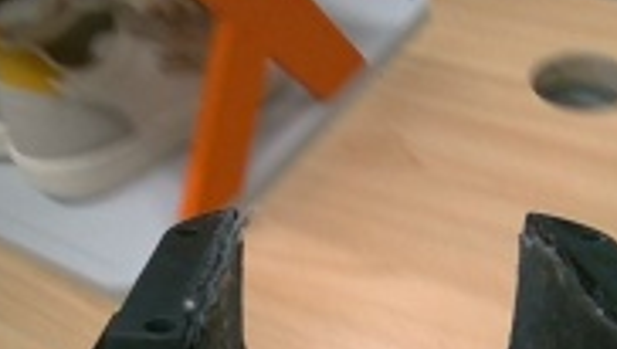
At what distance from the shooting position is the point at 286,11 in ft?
1.011

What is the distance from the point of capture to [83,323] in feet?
0.952

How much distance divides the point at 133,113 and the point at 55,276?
3.04 inches

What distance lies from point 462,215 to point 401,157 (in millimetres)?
46

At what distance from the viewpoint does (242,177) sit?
0.312 m

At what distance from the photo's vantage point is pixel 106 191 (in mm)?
333

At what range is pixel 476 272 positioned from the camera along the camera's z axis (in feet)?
0.921

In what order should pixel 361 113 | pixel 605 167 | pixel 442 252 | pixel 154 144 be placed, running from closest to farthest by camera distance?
pixel 442 252 → pixel 605 167 → pixel 154 144 → pixel 361 113

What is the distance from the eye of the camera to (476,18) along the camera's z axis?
419 millimetres

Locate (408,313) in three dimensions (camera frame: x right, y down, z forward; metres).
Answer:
(0.037, 0.052, 0.271)

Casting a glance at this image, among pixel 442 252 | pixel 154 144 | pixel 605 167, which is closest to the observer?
pixel 442 252

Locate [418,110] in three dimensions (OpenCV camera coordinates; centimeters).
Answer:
(5.4, -3.1, 36.3)

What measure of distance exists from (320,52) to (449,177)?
0.264ft

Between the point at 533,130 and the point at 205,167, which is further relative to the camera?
the point at 533,130

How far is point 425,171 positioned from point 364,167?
2.8 cm

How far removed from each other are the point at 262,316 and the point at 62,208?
4.41 inches

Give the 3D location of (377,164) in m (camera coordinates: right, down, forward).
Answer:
(0.032, -0.004, 0.337)

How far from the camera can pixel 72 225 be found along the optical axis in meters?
0.321

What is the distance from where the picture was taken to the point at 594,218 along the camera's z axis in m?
0.294

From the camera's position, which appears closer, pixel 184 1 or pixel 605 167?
pixel 605 167

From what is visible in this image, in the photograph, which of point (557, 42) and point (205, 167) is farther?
point (557, 42)

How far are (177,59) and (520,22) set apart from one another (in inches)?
7.58

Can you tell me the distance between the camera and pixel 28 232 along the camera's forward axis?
321mm
